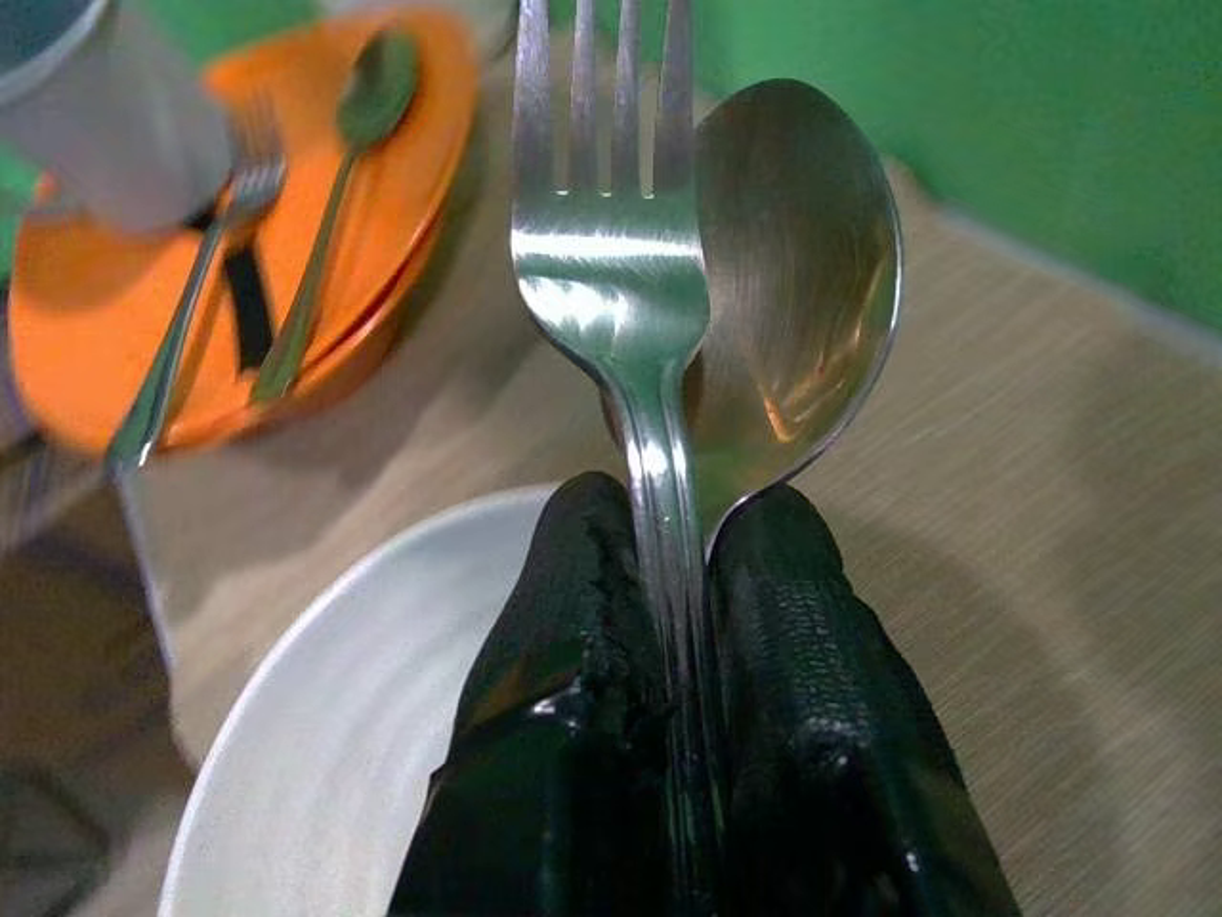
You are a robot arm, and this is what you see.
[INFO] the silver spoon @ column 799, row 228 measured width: 2.6 cm
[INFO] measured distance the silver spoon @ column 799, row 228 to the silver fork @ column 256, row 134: 29.0 cm
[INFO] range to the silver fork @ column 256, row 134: 32.2 cm
